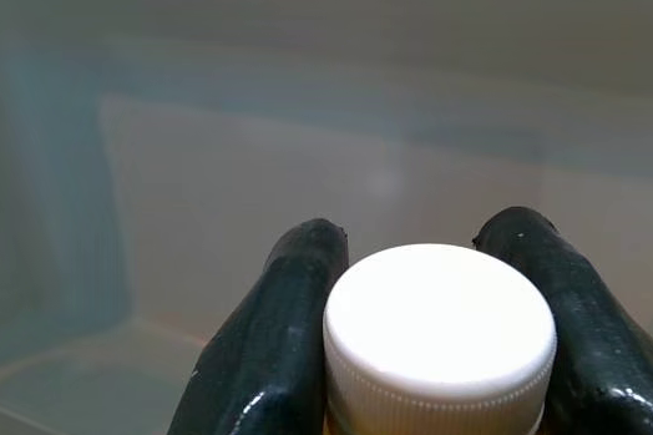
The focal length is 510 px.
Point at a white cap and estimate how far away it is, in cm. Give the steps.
Pixel: (440, 335)
Endpoints: (328, 370), (550, 370)
Apparent size = 550 − 328 = 222 px
True size ≈ 2.6 cm
Depth = focal length × true size ÷ apparent size = 510 × 2.6 ÷ 222 = 6.0 cm
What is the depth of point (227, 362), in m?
0.061
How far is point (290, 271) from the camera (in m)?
0.074
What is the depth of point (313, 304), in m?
0.068
